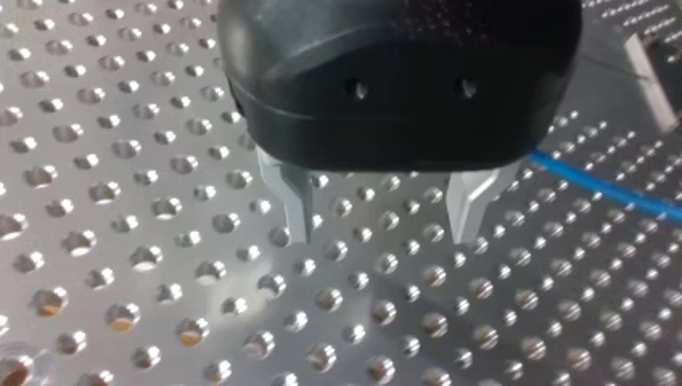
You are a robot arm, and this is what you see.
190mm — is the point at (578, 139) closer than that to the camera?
No
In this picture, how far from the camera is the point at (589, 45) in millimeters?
341mm
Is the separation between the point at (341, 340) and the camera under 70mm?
No
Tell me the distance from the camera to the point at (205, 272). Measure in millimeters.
158mm
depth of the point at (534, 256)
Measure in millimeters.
209mm
